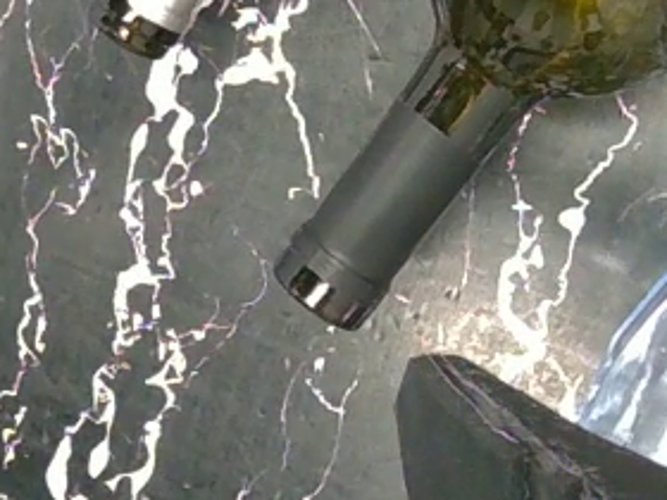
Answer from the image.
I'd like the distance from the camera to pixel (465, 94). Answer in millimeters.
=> around 263 mm
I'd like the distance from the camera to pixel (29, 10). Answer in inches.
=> around 14.4 in
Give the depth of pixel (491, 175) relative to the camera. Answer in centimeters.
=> around 32.8 cm
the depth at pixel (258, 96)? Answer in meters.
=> around 0.345 m
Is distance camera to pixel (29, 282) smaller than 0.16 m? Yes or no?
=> no
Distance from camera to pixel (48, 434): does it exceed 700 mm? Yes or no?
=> no
